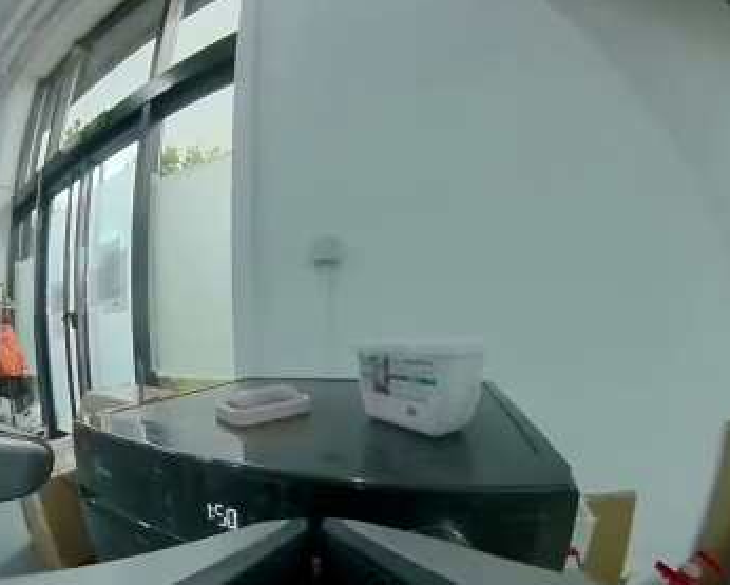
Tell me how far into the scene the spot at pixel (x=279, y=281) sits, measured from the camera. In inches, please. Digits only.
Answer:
44.5
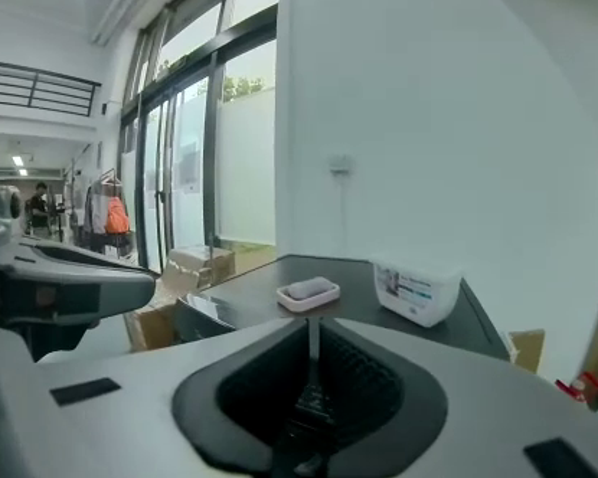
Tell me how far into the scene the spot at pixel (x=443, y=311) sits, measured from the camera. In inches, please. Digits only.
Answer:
11.6
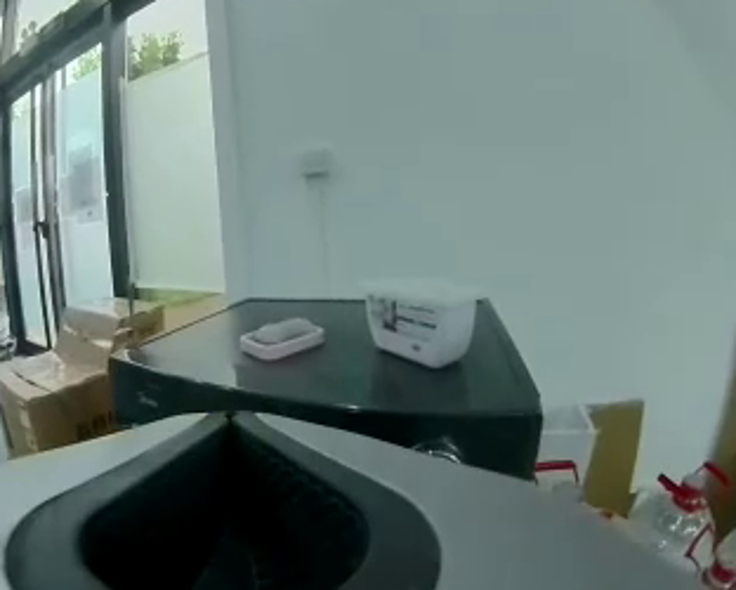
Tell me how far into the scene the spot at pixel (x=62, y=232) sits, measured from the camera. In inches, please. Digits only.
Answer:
75.7
